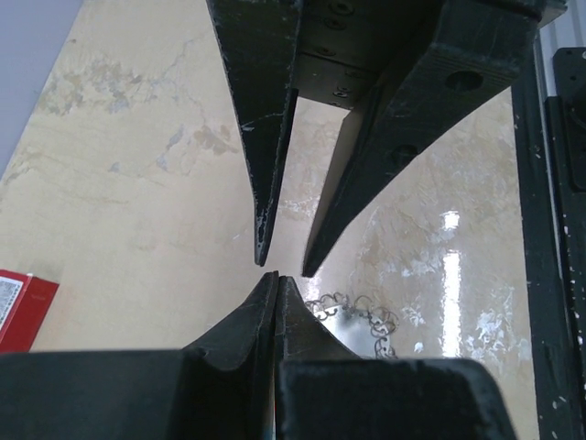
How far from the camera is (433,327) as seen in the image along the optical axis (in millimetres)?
368

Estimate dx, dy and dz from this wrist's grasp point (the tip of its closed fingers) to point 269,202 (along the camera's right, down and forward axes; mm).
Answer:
(-3, -32, -13)

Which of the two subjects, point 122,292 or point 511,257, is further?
point 122,292

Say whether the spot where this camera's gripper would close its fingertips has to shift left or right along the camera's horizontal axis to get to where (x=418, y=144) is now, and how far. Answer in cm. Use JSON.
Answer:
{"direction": "right", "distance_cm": 4.4}

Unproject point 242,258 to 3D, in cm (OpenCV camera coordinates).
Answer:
(-6.7, 4.2, 42.5)

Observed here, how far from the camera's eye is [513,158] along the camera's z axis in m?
0.422

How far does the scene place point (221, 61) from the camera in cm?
54.0

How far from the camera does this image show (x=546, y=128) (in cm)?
43.2

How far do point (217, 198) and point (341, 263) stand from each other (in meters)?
0.178

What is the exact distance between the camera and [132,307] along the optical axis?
1.384 feet

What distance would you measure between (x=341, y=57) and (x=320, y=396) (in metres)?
0.108

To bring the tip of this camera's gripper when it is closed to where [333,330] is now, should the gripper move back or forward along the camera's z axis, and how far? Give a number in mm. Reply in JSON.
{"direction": "forward", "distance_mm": 233}

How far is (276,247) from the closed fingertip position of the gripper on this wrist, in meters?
0.276

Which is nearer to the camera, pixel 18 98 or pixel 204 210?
pixel 204 210

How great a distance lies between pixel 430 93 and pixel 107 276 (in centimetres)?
45.6

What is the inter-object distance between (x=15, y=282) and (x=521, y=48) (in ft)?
1.680

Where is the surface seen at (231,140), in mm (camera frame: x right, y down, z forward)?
(-92, -112, 486)

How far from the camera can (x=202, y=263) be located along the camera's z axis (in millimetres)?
429

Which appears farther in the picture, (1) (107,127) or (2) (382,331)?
(1) (107,127)

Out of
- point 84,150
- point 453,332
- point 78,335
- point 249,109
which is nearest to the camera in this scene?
point 249,109

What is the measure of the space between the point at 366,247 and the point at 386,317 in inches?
3.16

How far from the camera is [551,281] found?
1.212 feet

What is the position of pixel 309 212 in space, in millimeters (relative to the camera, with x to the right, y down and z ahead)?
(13, -13, 433)

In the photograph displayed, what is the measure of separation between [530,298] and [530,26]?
37.1 centimetres

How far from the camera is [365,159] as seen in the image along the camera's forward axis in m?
0.115

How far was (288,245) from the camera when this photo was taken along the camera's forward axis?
0.422 meters

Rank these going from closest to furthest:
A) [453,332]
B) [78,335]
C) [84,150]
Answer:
[453,332] < [78,335] < [84,150]
